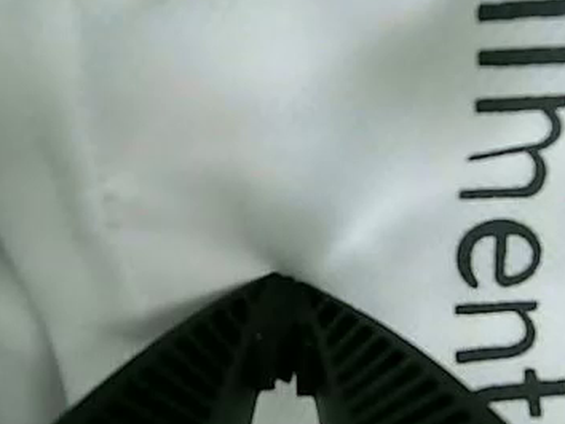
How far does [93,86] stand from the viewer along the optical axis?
0.126 metres

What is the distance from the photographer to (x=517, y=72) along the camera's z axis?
5.09 inches

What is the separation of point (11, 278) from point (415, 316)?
0.254 ft

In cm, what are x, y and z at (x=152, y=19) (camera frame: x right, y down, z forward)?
(-2.2, -3.3, 12.3)

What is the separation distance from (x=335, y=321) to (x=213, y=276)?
0.099 ft

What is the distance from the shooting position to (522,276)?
138mm

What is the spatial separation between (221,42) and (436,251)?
56 millimetres

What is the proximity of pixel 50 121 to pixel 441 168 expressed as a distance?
7.0 cm

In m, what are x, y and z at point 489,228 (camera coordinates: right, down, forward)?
(0.039, 0.003, 0.135)

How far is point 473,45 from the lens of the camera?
0.421ft

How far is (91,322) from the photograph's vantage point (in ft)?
0.459

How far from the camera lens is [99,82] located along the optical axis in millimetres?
126

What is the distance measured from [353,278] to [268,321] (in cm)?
2.0

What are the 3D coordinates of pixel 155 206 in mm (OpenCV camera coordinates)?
(-25, -1, 142)

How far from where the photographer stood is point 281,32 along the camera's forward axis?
126 millimetres

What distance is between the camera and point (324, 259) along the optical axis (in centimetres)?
14.0

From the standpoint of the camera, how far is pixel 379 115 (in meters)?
0.129

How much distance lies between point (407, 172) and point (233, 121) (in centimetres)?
3.4
